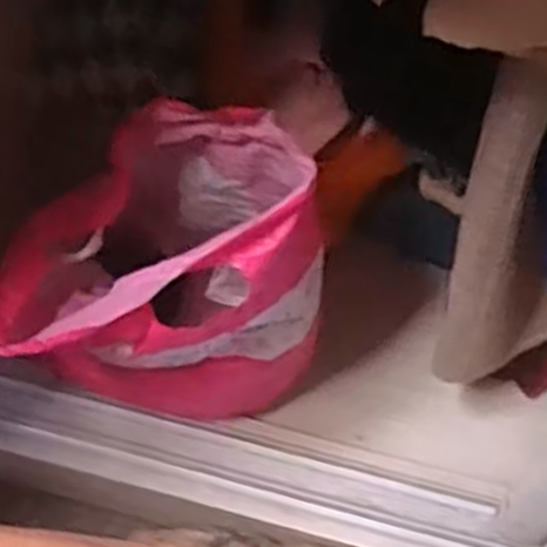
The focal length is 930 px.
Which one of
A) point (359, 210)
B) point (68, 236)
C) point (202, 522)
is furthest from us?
point (359, 210)

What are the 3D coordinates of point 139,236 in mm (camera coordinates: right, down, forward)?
(-117, -31, 812)

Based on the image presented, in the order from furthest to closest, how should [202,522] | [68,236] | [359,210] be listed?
[359,210] > [202,522] > [68,236]

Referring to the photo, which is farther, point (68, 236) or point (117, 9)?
point (117, 9)

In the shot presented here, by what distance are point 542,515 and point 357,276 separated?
0.348 metres

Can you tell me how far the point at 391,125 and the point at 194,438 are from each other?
339 millimetres

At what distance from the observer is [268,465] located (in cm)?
84.0

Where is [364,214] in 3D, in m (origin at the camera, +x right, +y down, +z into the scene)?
(0.093, -0.059, 0.977)

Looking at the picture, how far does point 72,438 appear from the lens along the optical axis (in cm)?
82.7

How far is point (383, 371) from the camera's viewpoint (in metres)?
0.890

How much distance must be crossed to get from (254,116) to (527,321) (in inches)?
11.63

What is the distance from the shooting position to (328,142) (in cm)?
84.0

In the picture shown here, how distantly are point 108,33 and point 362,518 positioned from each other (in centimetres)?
48.5

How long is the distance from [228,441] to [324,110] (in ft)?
1.001

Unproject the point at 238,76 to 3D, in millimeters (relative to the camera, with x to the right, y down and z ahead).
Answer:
(-33, -175, 871)

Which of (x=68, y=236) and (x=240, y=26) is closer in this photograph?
(x=68, y=236)

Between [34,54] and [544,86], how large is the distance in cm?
49.8

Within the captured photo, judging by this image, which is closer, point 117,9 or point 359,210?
point 117,9

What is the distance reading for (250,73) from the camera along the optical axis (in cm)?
86.5

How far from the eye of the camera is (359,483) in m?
0.840

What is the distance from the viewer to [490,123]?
0.559m

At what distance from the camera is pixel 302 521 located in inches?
32.59

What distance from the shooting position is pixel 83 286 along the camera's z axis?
2.437 ft
